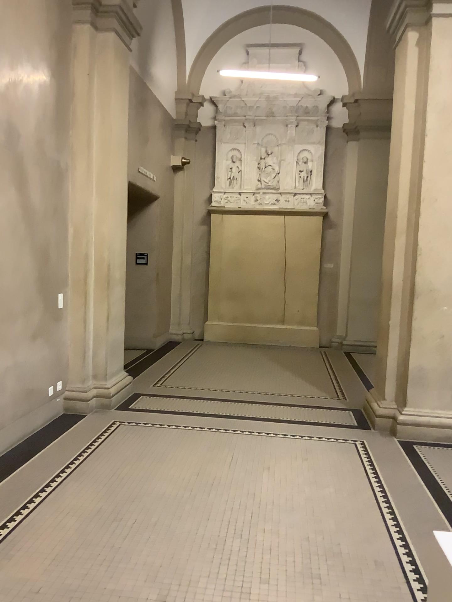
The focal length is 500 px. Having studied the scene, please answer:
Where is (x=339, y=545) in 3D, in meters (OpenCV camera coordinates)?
(0.65, 1.44, 2.88)

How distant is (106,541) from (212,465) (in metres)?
1.22

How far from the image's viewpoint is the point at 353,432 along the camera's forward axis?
4730 millimetres

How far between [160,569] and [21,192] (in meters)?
3.05

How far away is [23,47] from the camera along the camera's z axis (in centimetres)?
406

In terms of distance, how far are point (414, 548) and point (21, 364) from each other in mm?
3271

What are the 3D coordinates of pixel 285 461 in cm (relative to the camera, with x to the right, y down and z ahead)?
(48, 135, 405)

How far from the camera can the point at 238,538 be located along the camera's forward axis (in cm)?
291

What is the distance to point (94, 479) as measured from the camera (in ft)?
11.8

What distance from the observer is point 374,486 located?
11.9 ft

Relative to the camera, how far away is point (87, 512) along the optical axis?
3.13m

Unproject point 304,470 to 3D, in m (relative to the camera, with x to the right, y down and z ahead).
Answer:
(0.61, 1.37, 3.89)

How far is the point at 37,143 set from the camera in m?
4.47

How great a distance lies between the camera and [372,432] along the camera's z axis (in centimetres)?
475

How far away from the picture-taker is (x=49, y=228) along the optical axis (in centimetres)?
489

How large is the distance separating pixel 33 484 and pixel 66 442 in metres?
0.78
